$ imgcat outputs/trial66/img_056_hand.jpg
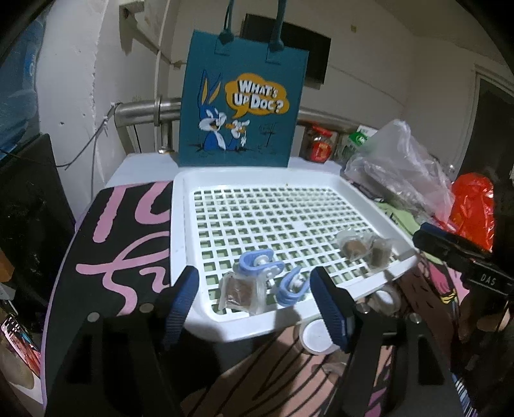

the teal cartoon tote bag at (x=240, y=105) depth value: 37.1 centimetres
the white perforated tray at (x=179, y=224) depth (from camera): 19.4 centimetres
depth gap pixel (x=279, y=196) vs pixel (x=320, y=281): 21.9 centimetres
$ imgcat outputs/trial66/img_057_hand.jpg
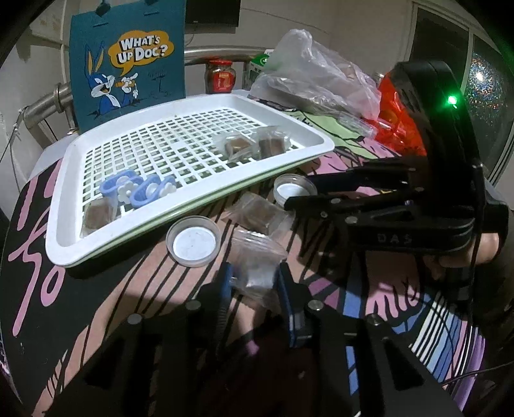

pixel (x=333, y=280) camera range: 13.7 centimetres
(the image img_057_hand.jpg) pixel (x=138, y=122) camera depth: 25.7 centimetres
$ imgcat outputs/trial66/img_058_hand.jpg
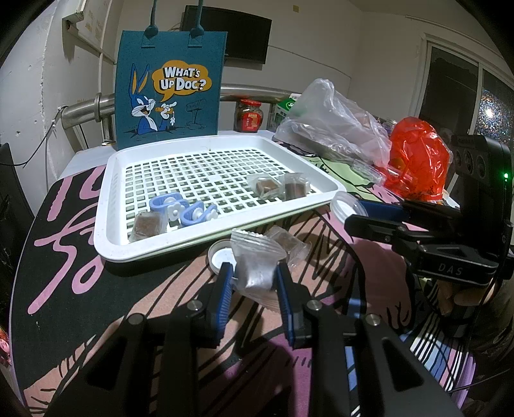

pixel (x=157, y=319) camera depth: 7.0 centimetres
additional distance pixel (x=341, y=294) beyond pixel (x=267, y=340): 4.0 centimetres
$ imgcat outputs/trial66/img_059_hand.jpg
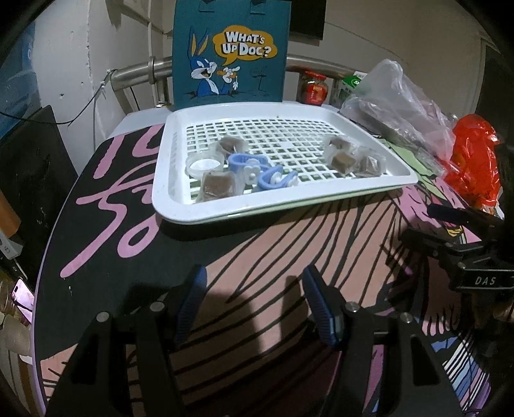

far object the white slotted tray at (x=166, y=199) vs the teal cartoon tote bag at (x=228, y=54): The teal cartoon tote bag
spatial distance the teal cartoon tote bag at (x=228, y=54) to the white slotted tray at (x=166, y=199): 39.0 centimetres
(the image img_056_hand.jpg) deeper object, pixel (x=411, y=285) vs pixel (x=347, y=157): Pixel (x=347, y=157)
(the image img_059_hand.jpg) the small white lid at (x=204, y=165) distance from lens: 20.2 centimetres
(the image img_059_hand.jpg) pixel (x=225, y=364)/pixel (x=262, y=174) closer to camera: Pixel (x=225, y=364)
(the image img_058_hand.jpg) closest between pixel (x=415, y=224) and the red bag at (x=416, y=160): Pixel (x=415, y=224)
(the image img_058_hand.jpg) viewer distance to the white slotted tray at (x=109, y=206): 17.1 centimetres
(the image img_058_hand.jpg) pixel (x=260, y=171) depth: 32.3 centimetres
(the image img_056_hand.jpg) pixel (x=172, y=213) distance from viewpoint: 20.6 centimetres
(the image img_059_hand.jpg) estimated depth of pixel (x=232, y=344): 10.4 centimetres
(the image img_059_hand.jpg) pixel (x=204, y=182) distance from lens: 16.1 centimetres
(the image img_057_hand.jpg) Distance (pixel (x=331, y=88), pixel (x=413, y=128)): 21.2 centimetres
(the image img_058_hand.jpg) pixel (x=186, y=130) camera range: 43.2 centimetres
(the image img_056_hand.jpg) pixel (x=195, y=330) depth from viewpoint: 11.3 centimetres
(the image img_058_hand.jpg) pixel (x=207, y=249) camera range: 19.1 centimetres
